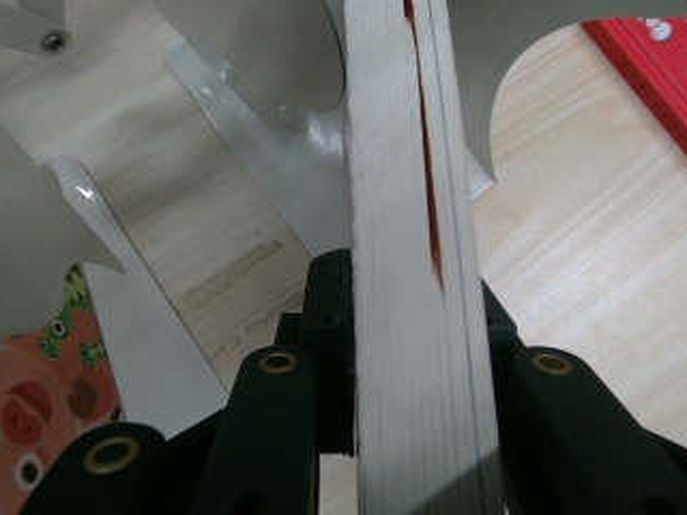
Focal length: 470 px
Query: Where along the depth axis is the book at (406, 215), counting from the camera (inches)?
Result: About 3.0 inches
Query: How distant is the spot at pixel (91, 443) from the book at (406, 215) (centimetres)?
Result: About 5.6 centimetres
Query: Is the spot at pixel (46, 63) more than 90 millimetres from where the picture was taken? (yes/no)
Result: Yes
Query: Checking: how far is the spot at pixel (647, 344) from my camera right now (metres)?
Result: About 0.204 metres
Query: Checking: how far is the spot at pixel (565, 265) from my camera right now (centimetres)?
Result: About 20.6 centimetres
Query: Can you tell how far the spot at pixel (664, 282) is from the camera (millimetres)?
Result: About 208 millimetres
